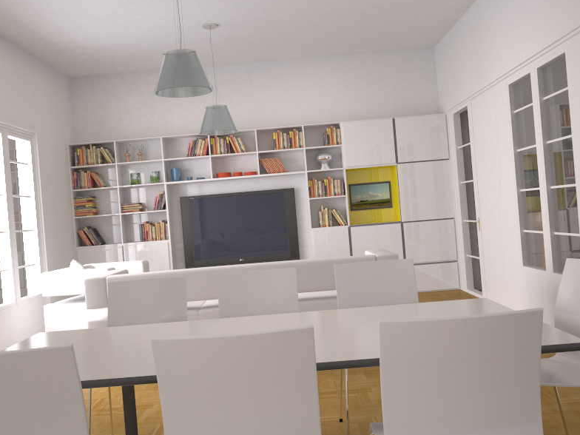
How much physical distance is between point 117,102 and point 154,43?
1.77m

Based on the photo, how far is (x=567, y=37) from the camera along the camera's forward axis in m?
5.21

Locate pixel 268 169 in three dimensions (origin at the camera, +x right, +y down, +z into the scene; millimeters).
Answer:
(-311, -677, 9290)

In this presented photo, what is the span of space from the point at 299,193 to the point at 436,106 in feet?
7.83

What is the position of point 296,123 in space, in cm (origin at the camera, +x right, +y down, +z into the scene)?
(9, -138, 961)

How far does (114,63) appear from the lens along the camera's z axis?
29.4ft

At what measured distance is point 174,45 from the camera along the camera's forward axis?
27.3 feet

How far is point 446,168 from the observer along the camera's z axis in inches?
364

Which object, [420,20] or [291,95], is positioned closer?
[420,20]

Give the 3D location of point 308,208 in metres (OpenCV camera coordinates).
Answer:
(0.25, -0.12, 9.27)

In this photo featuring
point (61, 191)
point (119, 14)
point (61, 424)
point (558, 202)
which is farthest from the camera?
point (61, 191)

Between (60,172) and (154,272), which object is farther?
(60,172)

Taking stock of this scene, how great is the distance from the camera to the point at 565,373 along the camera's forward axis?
2.87 m

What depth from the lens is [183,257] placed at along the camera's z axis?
953 centimetres

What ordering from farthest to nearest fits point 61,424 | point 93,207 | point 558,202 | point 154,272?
point 93,207 > point 558,202 > point 154,272 > point 61,424

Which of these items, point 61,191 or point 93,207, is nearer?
point 61,191

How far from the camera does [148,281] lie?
156 inches

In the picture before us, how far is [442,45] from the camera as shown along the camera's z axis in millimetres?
9130

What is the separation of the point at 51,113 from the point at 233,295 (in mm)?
5857

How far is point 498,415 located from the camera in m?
1.95

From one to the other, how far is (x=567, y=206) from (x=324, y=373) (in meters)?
2.52

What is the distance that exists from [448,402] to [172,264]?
761 centimetres

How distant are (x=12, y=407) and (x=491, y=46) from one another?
6438 mm
